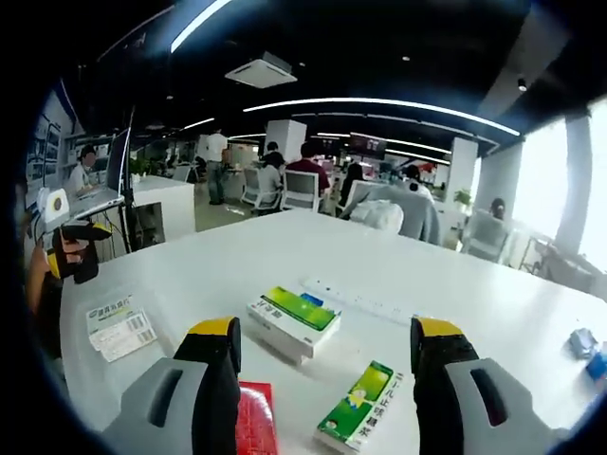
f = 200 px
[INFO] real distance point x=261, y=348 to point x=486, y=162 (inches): 244.4
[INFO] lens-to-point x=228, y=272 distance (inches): 17.3
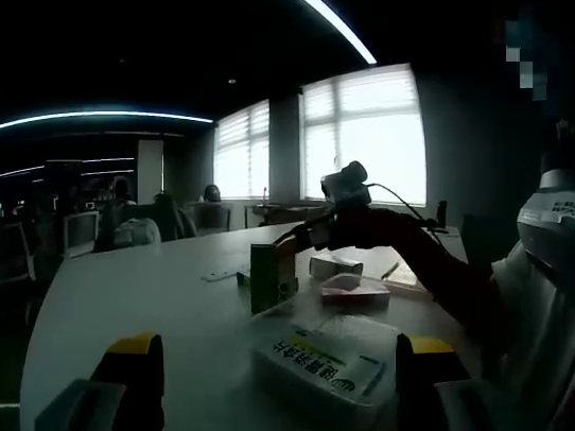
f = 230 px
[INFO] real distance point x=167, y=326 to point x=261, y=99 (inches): 168.8
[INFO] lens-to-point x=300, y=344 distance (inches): 7.7
